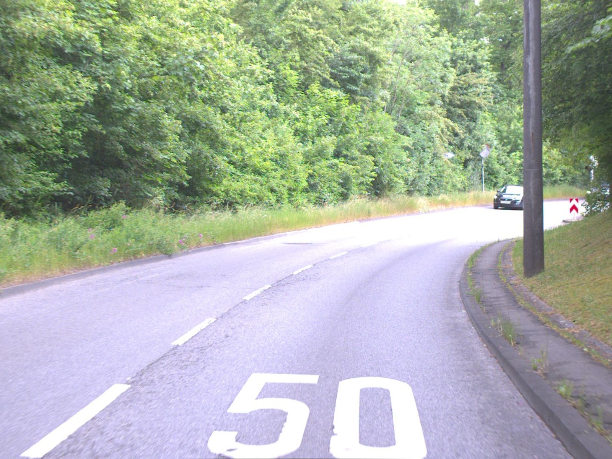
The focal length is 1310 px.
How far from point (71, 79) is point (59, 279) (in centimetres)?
546

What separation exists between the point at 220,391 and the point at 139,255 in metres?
15.9

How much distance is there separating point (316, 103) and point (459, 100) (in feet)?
84.2

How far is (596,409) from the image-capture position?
925cm

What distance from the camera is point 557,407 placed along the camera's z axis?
961 cm

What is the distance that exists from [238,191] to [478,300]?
2423 centimetres

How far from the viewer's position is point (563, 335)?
14.4 metres

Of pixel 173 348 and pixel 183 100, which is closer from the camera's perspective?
pixel 173 348

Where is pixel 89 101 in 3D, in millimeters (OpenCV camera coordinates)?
(-4174, -2445, 25221)

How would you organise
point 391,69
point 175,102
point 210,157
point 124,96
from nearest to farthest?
point 124,96 → point 175,102 → point 210,157 → point 391,69

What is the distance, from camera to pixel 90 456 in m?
8.13

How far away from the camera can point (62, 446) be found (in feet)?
27.5

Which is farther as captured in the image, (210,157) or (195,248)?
(210,157)

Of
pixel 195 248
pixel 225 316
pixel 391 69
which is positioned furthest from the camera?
pixel 391 69

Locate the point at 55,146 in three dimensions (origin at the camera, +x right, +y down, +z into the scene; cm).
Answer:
(-522, -171, 2719)

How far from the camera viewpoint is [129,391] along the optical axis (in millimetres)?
10710

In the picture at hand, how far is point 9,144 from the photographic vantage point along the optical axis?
22812 mm

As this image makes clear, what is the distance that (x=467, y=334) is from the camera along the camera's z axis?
52.7 ft

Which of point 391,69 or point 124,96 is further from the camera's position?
point 391,69

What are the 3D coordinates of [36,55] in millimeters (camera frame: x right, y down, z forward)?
(-4734, -3033, 22952)

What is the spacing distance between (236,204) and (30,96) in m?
20.6

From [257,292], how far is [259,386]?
35.5ft

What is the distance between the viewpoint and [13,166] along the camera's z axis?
24111mm
